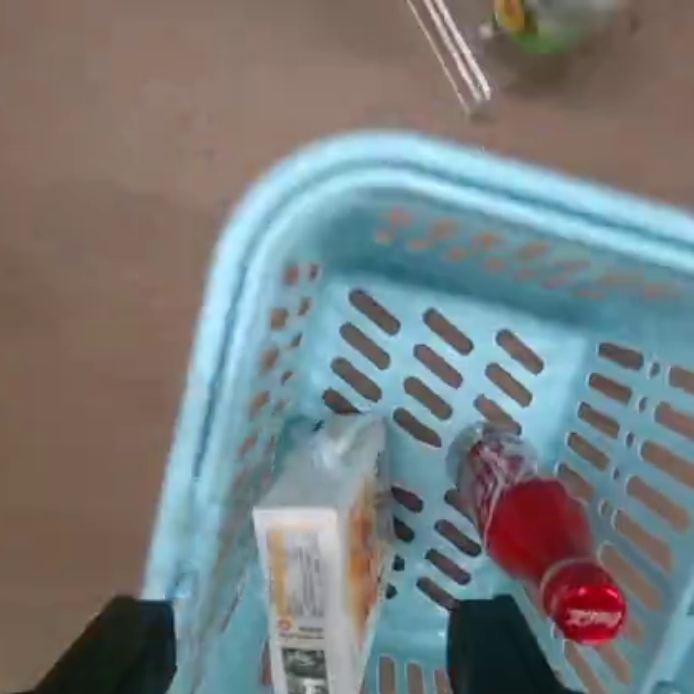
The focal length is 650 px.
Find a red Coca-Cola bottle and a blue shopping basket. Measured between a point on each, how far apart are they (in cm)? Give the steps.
Red Coca-Cola bottle: at (535, 528), depth ≈ 28.5 cm
Blue shopping basket: at (435, 287), depth ≈ 39.1 cm
Difference in the image plane ≈ 13.0 cm
Depth difference = 39.1 − 28.5 = 10.6 cm
Straight-line distance = √(difference in the image plane² + depth difference²) = √(13.0² + 10.6²) = 16.8 cm
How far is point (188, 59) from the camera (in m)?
0.36
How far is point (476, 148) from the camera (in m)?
0.38
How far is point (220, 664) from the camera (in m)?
0.35
